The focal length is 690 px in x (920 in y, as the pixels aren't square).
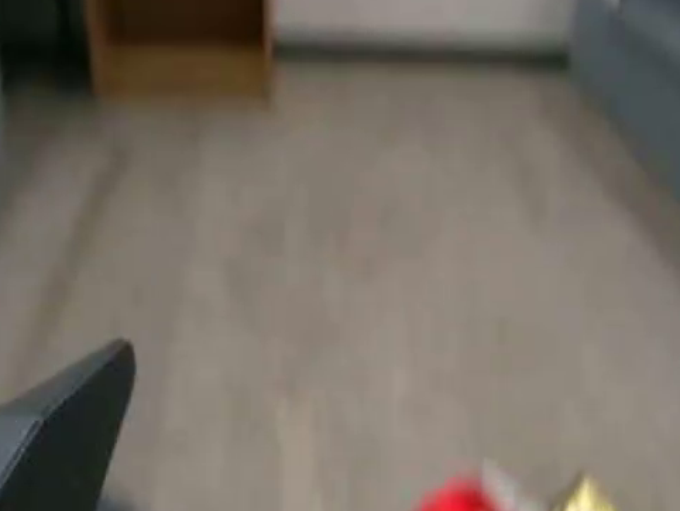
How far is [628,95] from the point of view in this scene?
1528mm

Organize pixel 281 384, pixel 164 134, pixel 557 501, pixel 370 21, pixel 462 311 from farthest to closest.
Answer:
pixel 370 21, pixel 164 134, pixel 462 311, pixel 281 384, pixel 557 501

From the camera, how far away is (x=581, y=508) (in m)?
0.672

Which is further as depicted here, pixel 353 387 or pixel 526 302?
pixel 526 302

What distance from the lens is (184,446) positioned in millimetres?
766

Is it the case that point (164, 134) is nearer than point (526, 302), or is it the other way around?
point (526, 302)

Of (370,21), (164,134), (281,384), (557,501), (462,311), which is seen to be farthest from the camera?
(370,21)

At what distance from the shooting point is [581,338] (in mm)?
963

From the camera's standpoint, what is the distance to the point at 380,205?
1270 mm

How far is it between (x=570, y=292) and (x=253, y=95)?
874 millimetres

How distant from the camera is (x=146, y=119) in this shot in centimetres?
153.7

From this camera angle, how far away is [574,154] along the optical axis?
149.6 centimetres

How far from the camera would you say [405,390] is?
858mm

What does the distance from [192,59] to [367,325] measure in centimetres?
84.8

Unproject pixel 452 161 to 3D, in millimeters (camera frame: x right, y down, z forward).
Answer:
(232, -142, 1439)

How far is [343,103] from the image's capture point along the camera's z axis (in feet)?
5.533

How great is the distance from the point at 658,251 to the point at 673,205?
0.189m

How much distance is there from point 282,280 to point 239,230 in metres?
0.152

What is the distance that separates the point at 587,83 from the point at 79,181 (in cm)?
121.7

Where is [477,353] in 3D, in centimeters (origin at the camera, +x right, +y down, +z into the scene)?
(18.7, 10.0, 92.9)

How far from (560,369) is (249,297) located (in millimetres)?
444

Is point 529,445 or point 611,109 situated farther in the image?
point 611,109

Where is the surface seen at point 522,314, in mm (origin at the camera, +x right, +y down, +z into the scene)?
(269, 65, 1010)
